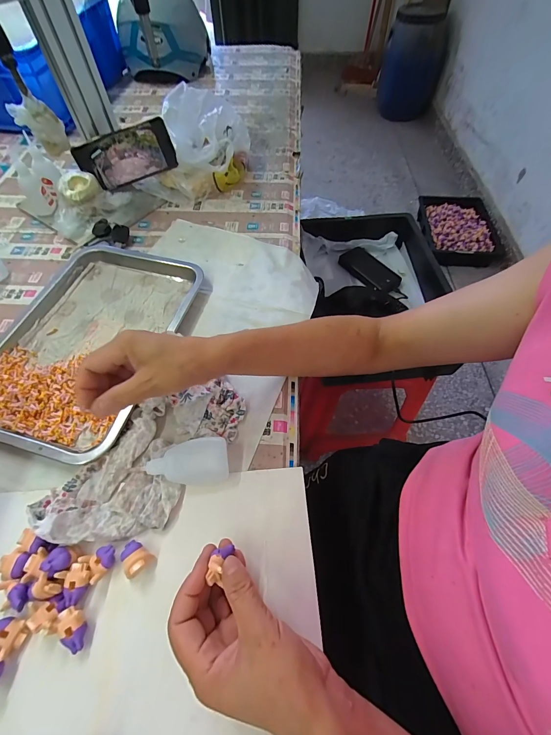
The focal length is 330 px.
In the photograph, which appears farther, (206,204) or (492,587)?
(206,204)

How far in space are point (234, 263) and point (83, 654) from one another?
483 mm

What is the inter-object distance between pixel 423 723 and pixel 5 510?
437 mm

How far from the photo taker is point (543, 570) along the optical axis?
20.2cm

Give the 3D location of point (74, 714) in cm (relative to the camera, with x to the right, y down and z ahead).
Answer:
(-15.5, 26.7, 25.1)

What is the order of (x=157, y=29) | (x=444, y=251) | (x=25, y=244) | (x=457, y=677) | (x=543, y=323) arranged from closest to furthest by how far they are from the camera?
(x=543, y=323) → (x=457, y=677) → (x=25, y=244) → (x=157, y=29) → (x=444, y=251)

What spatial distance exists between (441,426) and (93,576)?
1079 mm

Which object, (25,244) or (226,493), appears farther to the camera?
(25,244)

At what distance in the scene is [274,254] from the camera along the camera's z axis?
1.711 feet

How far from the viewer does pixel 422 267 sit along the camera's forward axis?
0.83m

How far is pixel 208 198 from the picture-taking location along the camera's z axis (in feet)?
1.99

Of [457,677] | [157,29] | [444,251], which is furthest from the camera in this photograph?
[444,251]

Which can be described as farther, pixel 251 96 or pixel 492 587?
pixel 251 96

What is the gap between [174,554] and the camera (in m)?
0.31

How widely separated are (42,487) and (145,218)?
1.517 ft

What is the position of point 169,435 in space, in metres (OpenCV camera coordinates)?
(-0.120, 0.078, 0.370)

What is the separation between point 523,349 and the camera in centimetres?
25.3

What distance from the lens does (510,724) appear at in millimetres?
247

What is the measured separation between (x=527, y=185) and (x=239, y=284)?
4.839 feet

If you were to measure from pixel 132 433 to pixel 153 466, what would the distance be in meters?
0.05

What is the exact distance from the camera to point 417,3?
1.78m

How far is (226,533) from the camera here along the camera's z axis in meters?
0.32

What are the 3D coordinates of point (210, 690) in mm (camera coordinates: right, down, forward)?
(-43, 216, 217)
